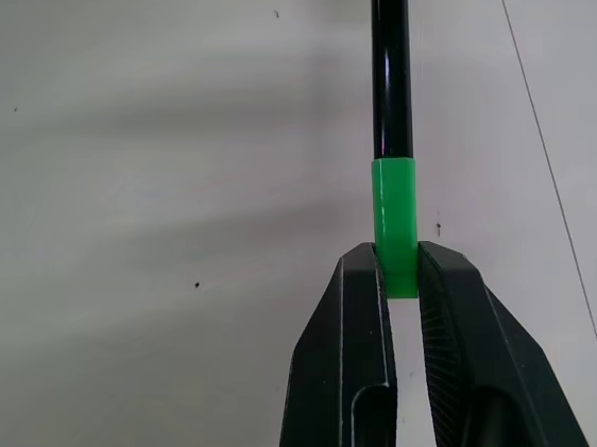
From this vantage point, how far off is the cap at x=395, y=218? Round it.
10 cm
